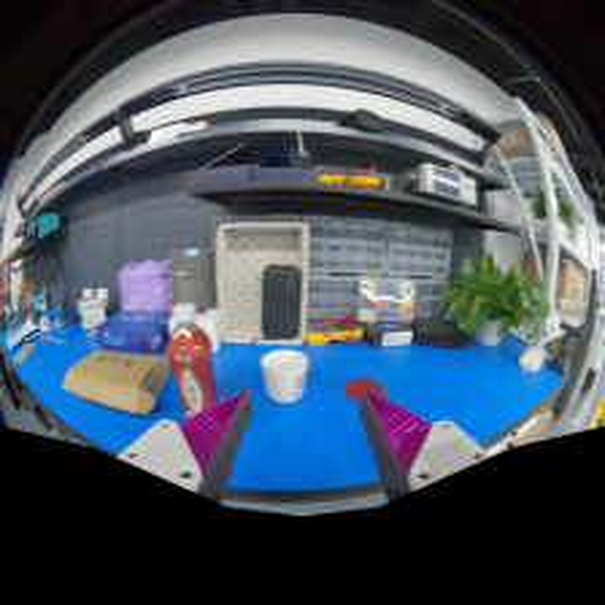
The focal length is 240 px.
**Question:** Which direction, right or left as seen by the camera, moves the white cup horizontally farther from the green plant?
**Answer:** Left.

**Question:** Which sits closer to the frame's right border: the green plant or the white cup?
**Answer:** The green plant.

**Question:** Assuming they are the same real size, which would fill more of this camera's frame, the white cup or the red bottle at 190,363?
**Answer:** The red bottle.

